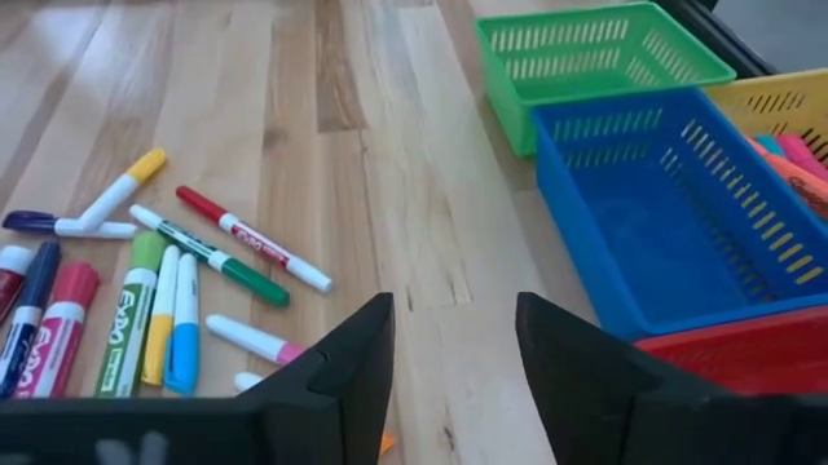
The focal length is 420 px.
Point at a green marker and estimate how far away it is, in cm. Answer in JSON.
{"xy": [124, 346], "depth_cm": 21.9}
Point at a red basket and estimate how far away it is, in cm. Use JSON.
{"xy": [760, 355], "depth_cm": 20.3}
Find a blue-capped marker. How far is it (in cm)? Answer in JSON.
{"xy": [32, 299], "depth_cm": 24.1}
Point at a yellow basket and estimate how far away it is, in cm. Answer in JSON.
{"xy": [774, 105], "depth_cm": 28.9}
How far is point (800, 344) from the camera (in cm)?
20.1
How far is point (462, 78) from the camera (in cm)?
37.4
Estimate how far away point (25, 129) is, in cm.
34.0
